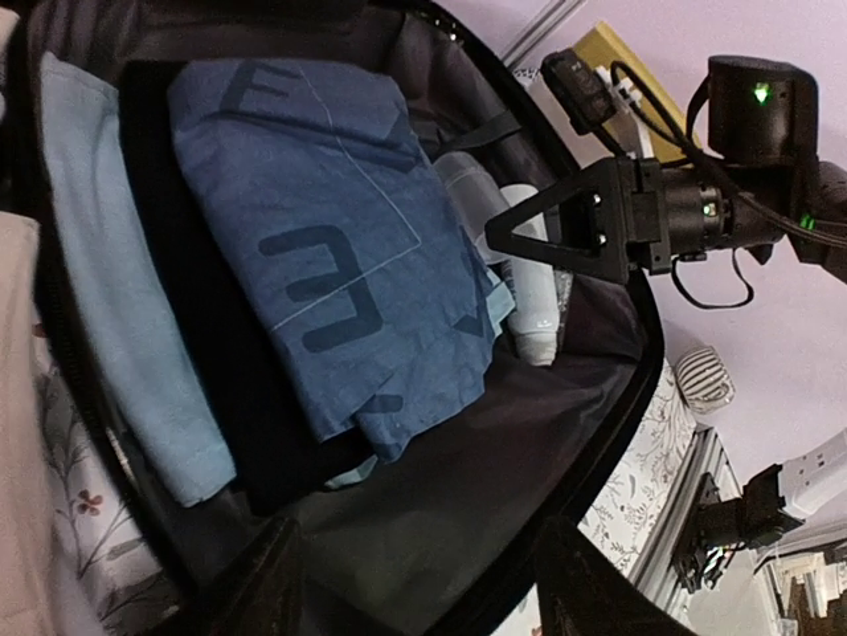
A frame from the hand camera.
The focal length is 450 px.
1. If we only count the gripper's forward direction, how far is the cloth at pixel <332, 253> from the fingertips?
approximately 13.4 cm
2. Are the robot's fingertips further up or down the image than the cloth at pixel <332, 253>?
down
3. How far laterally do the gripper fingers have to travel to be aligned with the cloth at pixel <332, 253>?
left: 4.1 cm
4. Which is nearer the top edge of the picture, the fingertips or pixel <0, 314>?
pixel <0, 314>
